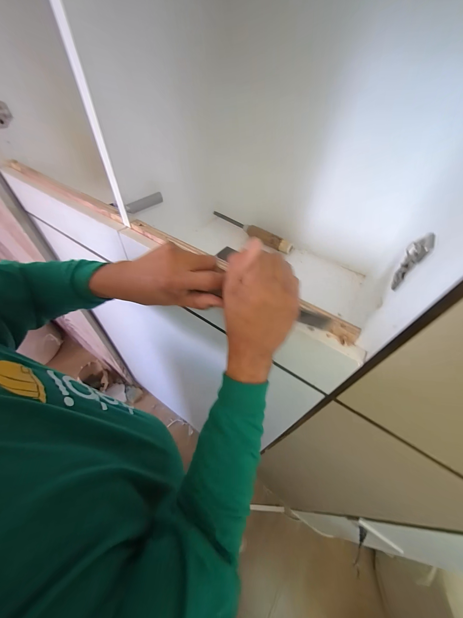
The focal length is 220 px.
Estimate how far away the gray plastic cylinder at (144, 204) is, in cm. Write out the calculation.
Edge pixels: (126, 210), (162, 196)
Real span ≈ 7.0 cm
Span in the image = √((162 - 126)² + (210 - 196)²) = 39 px
Distance from the camera = focal length × real span / span in the image = 220 × 7.0 / 39 = 39.5 cm
